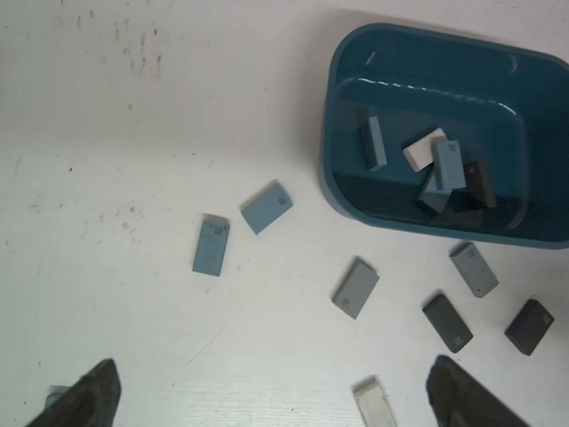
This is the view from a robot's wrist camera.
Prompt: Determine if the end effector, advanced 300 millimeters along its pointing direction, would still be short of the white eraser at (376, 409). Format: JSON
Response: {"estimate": false}

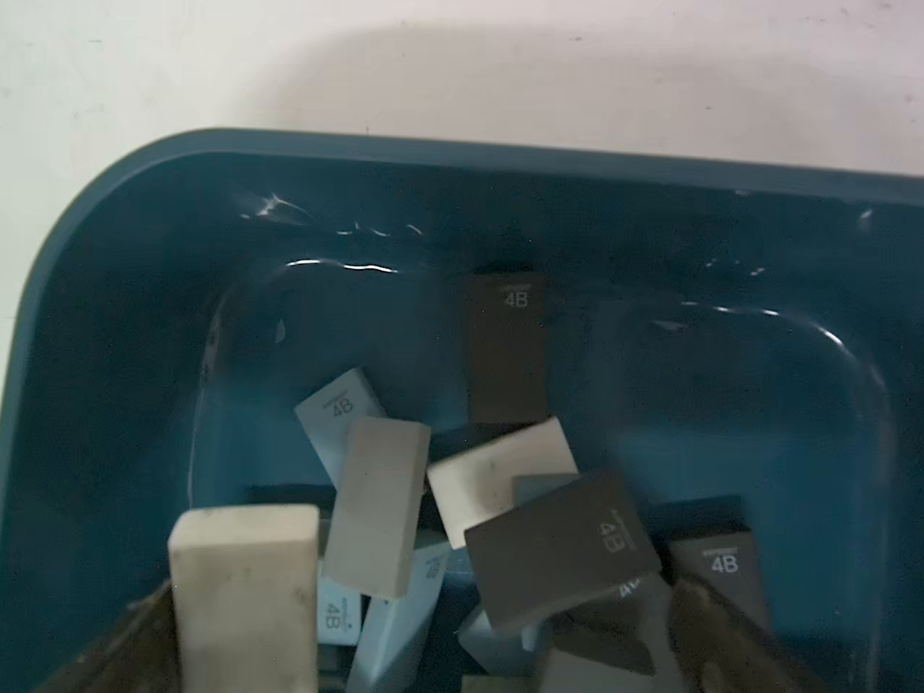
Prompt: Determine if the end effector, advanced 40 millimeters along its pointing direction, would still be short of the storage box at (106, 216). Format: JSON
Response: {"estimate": true}

